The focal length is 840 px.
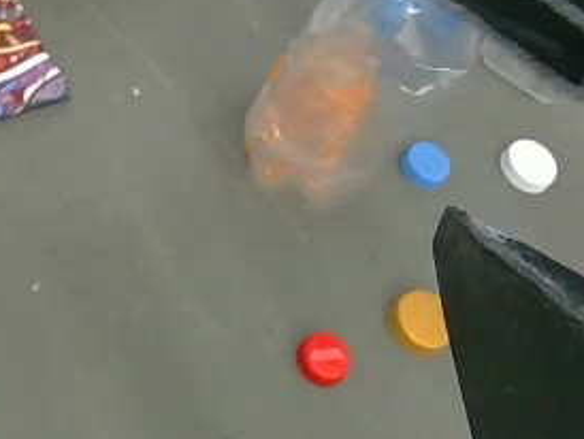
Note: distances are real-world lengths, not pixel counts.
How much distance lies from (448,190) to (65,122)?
27.4 cm

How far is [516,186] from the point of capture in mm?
636

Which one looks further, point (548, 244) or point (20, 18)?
point (548, 244)

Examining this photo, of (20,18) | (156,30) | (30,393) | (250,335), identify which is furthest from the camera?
(156,30)

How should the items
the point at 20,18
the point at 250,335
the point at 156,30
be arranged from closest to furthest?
1. the point at 250,335
2. the point at 20,18
3. the point at 156,30

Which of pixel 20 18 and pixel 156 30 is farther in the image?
pixel 156 30

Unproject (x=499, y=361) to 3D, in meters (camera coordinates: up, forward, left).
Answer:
(-0.020, 0.124, -0.029)

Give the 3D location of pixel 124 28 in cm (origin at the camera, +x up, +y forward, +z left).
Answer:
(13.7, 58.0, 12.0)

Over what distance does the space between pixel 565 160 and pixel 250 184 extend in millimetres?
266

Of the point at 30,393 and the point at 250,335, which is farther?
the point at 250,335

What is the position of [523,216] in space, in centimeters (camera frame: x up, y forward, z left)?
(0.4, 62.4, -16.4)

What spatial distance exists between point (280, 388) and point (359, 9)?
0.245 m

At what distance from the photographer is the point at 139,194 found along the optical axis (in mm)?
518

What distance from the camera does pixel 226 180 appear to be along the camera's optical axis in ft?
1.796

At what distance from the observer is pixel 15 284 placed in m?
0.460

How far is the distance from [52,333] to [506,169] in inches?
14.02

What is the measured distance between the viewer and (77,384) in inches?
17.61

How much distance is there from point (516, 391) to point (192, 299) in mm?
389

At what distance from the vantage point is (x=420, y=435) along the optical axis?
0.508 metres

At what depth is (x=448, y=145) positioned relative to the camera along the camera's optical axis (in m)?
0.633

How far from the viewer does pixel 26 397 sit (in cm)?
43.3

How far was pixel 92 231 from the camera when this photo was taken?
0.494m

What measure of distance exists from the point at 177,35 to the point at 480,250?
49.6 cm
